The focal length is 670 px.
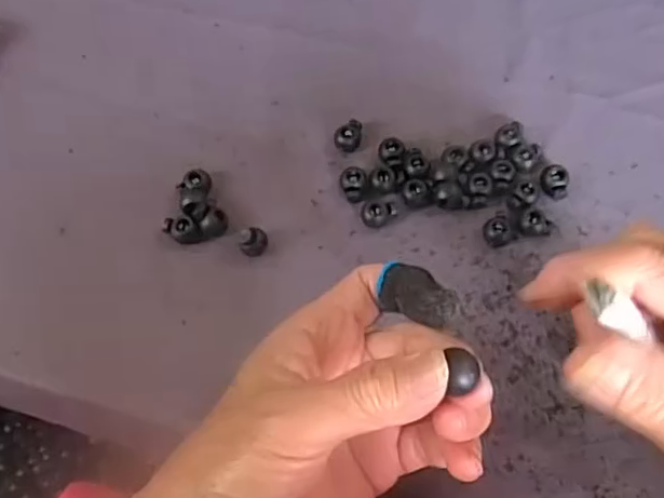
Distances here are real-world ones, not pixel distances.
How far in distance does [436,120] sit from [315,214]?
9.9 centimetres

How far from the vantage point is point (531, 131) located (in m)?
0.40

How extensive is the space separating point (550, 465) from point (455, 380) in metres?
0.13

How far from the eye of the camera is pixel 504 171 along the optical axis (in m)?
0.38

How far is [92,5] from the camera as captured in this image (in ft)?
1.49

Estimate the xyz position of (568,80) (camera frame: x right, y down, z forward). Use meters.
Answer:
(0.148, -0.105, 0.419)

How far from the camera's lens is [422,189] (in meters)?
0.38

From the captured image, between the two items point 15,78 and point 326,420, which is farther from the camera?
point 15,78

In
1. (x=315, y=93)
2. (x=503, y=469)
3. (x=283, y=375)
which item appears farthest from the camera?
(x=315, y=93)

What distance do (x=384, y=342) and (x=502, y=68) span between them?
0.791 feet

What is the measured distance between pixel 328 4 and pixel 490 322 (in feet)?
0.78

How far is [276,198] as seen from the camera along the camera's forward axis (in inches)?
15.19

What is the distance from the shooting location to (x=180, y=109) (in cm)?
41.1

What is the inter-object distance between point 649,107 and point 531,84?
2.94 inches

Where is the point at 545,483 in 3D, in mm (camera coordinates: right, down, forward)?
(100, 109, 313)

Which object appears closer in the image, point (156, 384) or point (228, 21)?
point (156, 384)

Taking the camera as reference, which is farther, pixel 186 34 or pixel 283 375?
pixel 186 34

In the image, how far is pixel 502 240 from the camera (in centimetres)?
36.3

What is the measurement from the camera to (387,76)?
42.4cm

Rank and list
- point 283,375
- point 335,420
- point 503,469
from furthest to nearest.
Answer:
point 503,469 → point 283,375 → point 335,420

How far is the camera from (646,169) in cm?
39.3

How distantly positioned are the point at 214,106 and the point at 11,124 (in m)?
0.12

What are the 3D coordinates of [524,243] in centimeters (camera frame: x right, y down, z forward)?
(10.6, -0.3, 37.0)
